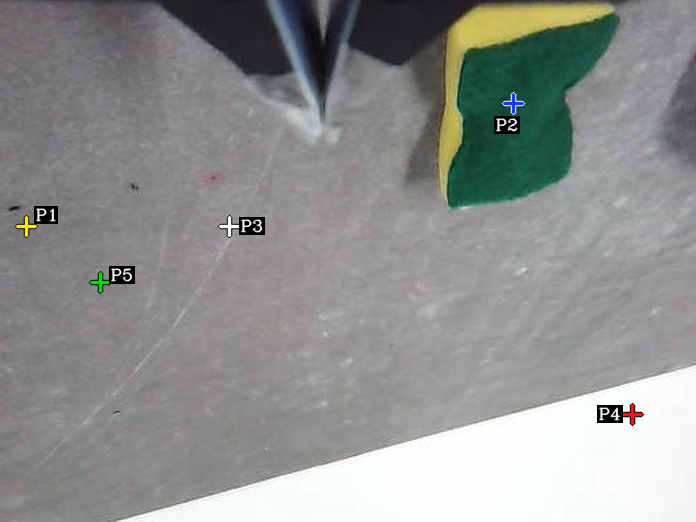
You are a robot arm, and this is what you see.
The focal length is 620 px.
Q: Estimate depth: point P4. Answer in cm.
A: 82.6
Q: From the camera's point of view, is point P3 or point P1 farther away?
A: point P3
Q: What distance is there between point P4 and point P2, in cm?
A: 68.8
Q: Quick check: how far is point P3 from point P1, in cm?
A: 9.8
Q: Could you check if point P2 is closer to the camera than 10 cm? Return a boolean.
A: false
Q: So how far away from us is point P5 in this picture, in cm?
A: 33.4
